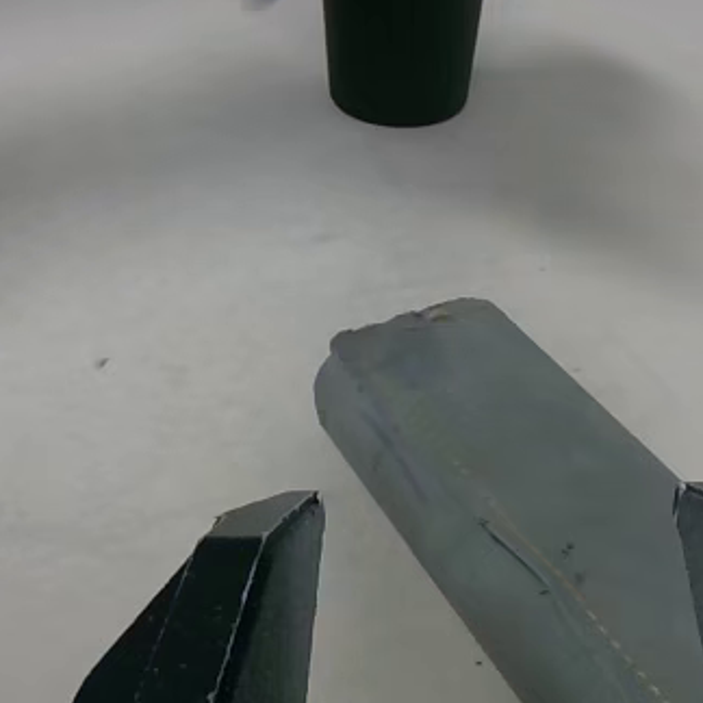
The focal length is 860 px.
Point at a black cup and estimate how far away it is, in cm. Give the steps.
Position in the image: (402, 7)
Endpoints: (324, 17), (480, 17)
Size in pixels = 480 - 324 = 156 px
Actual size ≈ 5.8 cm
Distance = focal length * actual size / size in pixels = 860 * 5.8 / 156 = 32.0 cm
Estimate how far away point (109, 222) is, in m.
0.279
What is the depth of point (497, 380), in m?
0.187
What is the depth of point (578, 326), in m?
0.250
